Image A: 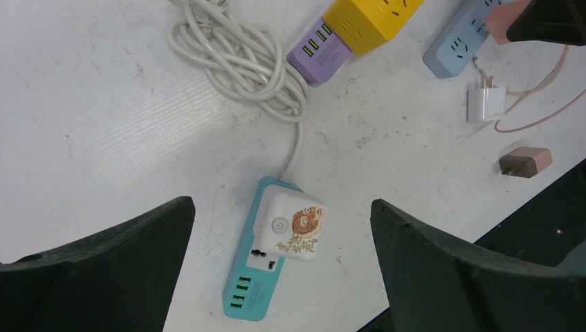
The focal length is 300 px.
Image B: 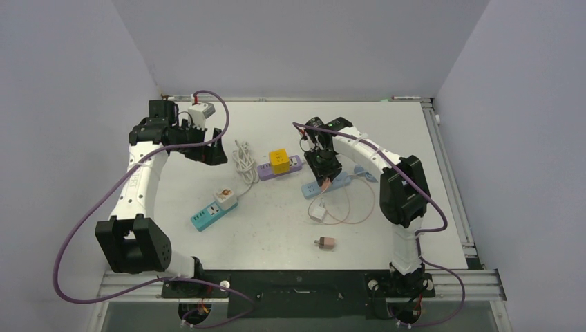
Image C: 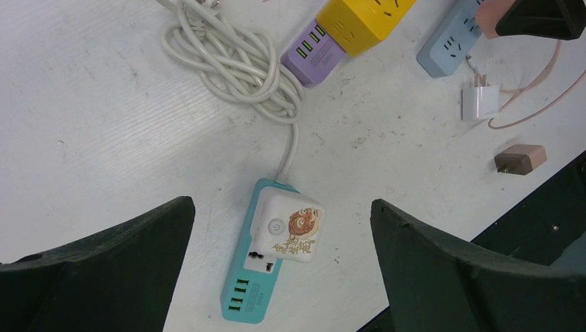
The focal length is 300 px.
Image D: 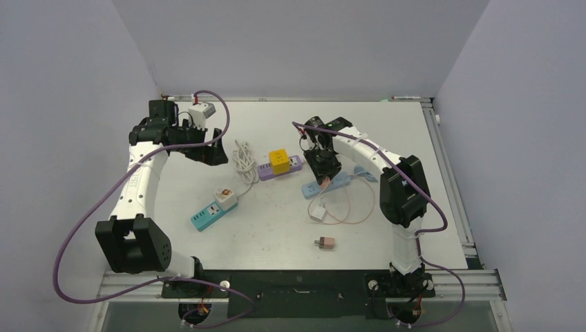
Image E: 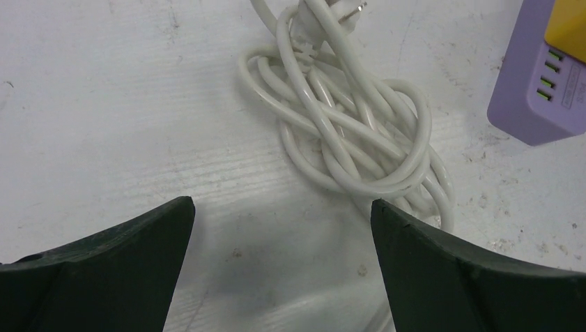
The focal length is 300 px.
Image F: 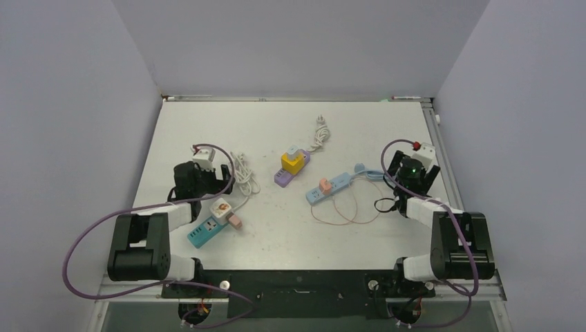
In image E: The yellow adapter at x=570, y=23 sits 18.4 centimetres from the camera.
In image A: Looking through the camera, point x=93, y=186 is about 30.3 centimetres away.
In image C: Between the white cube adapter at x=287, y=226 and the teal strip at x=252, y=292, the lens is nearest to the white cube adapter.
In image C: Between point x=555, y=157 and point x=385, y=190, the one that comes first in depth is point x=385, y=190.
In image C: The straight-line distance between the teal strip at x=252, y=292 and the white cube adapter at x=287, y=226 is 11.4 centimetres.
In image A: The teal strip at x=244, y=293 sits 32.8 centimetres from the camera.
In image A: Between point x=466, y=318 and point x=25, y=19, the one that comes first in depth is point x=466, y=318.
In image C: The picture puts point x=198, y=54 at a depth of 29.6 centimetres.
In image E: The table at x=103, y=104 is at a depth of 17.4 centimetres.
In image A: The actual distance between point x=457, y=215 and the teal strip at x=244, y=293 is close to 31.4 centimetres.
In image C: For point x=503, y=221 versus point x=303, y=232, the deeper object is point x=503, y=221.
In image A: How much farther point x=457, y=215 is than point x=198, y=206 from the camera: 9.6 centimetres.
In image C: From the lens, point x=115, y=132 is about 30.2 centimetres away.
